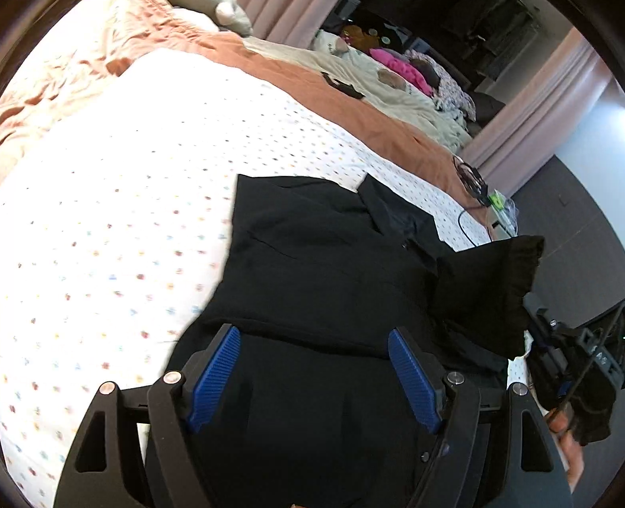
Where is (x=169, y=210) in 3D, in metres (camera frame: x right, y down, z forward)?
(-0.154, -0.049, 0.232)

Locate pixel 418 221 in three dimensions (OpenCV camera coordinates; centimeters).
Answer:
(20.3, -6.4, 44.0)

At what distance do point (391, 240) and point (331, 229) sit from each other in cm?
10.7

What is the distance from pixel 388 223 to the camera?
0.377 metres

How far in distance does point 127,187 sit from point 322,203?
0.247 meters

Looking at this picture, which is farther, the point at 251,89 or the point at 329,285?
the point at 251,89

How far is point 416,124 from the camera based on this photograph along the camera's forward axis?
2.366ft

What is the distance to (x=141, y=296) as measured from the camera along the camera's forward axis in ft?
0.556

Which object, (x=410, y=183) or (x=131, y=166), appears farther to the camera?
(x=410, y=183)

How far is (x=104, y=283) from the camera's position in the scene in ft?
0.504

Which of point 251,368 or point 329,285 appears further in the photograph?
point 329,285

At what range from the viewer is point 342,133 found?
499 mm

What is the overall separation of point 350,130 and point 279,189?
32.4 centimetres

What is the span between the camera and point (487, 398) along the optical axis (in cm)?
5.9

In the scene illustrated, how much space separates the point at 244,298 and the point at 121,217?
160 mm

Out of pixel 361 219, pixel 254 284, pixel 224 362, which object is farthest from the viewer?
pixel 361 219

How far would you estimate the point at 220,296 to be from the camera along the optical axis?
0.617ft

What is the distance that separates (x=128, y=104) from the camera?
270 mm

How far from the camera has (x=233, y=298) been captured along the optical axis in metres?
0.191

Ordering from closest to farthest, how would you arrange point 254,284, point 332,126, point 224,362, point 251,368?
1. point 224,362
2. point 251,368
3. point 254,284
4. point 332,126

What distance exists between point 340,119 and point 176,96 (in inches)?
14.05

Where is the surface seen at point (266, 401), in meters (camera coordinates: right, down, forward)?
(-0.034, 0.108, 0.154)

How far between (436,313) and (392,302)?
0.256 ft
